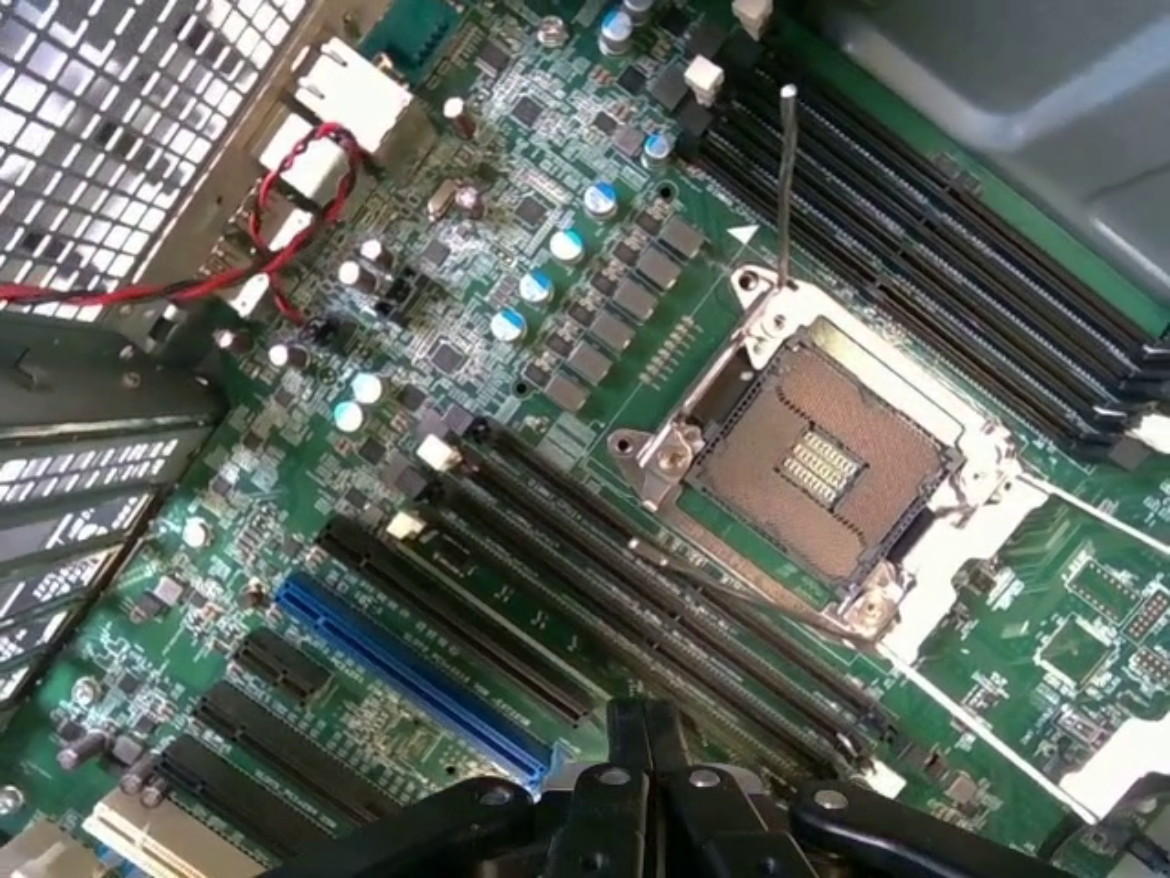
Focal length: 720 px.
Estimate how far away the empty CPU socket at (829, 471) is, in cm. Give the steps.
Actual size ≈ 5.8 cm
Opposite edges: (740, 403), (904, 528)
Size in the image = √((904 − 740)² + (528 − 403)²) = 206 px
Depth = focal length × actual size / size in the image = 720 × 5.8 / 206 = 20.3 cm
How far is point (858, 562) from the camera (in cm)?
20.1
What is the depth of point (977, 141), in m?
0.19
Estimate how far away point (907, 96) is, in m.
0.19
